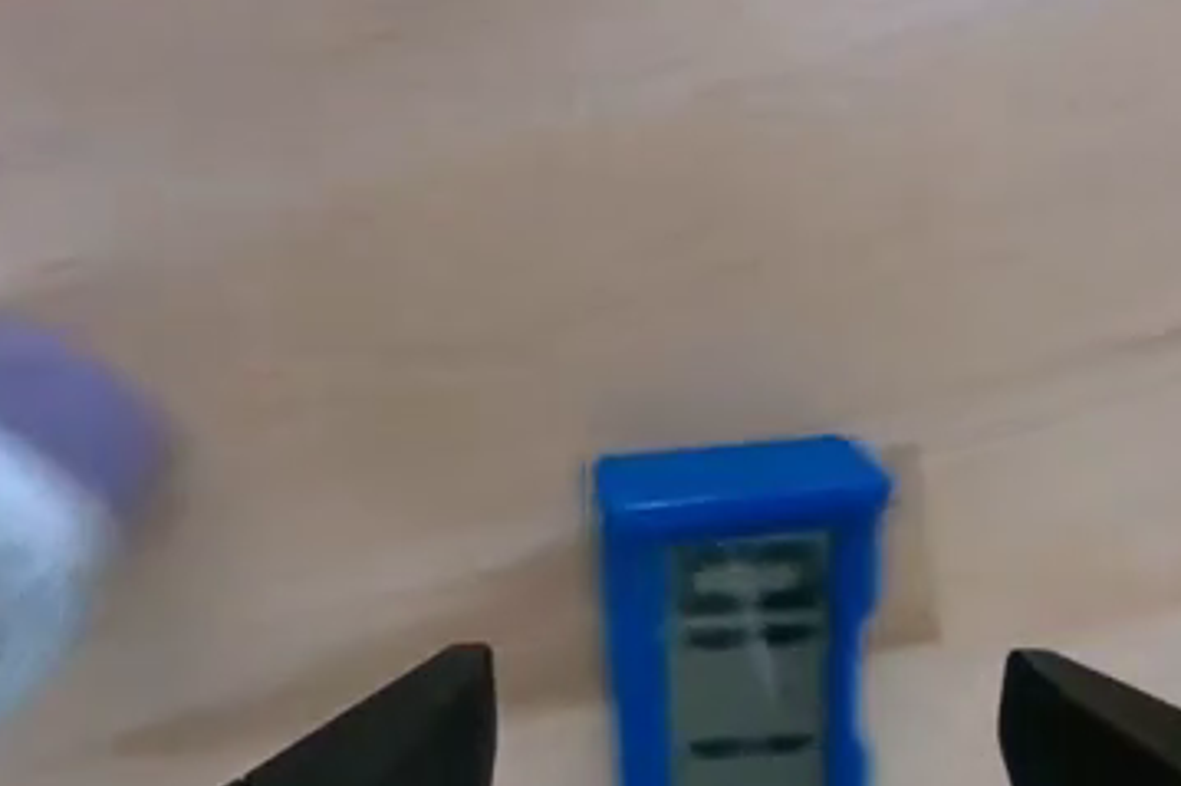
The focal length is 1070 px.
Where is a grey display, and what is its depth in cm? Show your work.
Pixel: (745, 583)
Endpoints: (669, 687), (824, 687)
Size in the image = 824 - 669 = 155 px
Physical size ~ 2.0 cm
Distance = focal length * physical size / size in the image = 1070 * 2.0 / 155 = 13.8 cm
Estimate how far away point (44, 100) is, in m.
0.109
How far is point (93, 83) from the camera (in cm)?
10.9
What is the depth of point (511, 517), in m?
0.138
